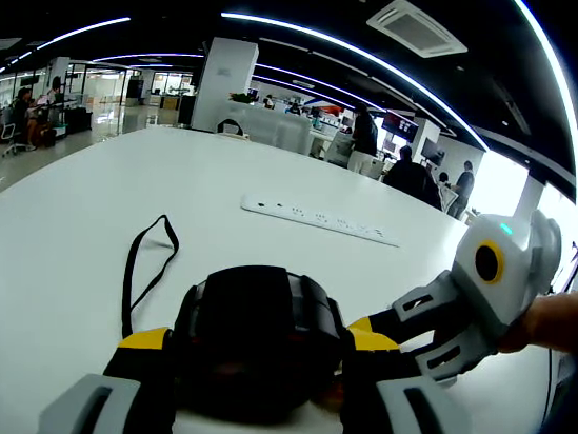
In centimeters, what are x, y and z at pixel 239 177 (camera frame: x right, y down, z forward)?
(-9.8, -8.0, 43.1)

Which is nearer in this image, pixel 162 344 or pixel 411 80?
pixel 162 344

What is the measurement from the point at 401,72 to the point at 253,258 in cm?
441.0

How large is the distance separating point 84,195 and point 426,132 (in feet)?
21.909

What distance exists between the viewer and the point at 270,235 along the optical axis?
278mm

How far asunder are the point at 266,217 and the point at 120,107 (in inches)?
241.78

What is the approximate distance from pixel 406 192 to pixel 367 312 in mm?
1312

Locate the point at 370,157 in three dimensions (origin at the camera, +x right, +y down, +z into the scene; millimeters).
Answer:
(1027, -749, 2590)

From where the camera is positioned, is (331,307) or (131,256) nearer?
(331,307)

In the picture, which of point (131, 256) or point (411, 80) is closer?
point (131, 256)

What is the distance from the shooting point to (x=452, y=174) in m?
4.693

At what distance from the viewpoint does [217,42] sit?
145.71 inches

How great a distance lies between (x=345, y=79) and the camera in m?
5.020

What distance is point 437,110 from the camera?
4.223 meters

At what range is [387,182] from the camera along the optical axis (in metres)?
1.359

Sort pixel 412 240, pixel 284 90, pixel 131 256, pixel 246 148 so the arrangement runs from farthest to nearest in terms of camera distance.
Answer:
1. pixel 284 90
2. pixel 246 148
3. pixel 412 240
4. pixel 131 256

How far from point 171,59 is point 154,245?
639.1 centimetres

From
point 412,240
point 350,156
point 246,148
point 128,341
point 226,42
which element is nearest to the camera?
point 128,341

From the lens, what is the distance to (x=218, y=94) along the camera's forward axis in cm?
422.7

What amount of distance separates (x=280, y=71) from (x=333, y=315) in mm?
6325

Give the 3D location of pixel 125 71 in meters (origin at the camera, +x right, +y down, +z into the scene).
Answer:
(-4.205, -4.051, 3.726)

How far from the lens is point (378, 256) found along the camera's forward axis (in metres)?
0.321

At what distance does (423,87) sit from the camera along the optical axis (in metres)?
3.208
